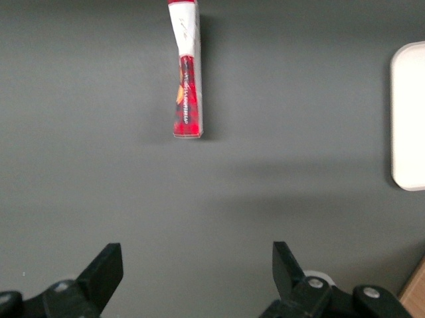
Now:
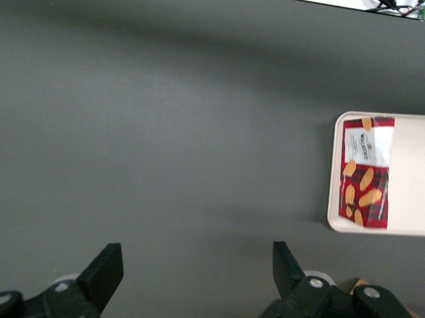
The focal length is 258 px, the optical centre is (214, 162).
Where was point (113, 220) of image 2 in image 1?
[156, 217]
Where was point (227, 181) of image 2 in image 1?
[272, 154]
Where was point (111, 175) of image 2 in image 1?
[144, 170]
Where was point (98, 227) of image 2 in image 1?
[143, 226]
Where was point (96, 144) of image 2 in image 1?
[122, 140]
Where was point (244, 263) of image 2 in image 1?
[303, 238]
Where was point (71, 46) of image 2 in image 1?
[69, 34]
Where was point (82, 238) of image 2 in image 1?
[129, 238]
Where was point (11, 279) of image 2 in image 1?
hidden
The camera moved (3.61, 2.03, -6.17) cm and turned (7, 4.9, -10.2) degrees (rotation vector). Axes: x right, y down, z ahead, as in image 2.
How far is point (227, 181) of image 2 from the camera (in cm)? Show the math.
In image 1: (272, 154)
Lens distortion: small
With the camera's turn undone = (272, 154) rotated by (-7, -4.9, 10.2) degrees = (247, 194)
Disparity in x = 247 - 227 = 20 px
Pixels from centre = 247 - 214 = 33 px
Depth = (focal length * move right - pixels from centre * move ahead) / disparity = (258 * 3.61 - 33 * (-6.17)) / 20 = (931.38 - (-203.61)) / 20 = 1134.99 / 20 = 56.7 cm
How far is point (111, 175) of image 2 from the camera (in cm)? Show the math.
In image 1: (144, 170)
Lens distortion: small
With the camera's turn undone = (144, 170) rotated by (-7, -4.9, 10.2) degrees = (116, 187)
Disparity in y = 187 - 175 = 12 px
Pixels from centre = 187 - 162 = 25 px
Depth = (focal length * move down - pixels from centre * move ahead) / disparity = (258 * 2.03 - 25 * (-6.17)) / 12 = (523.74 - (-154.25)) / 12 = 677.99 / 12 = 56.5 cm
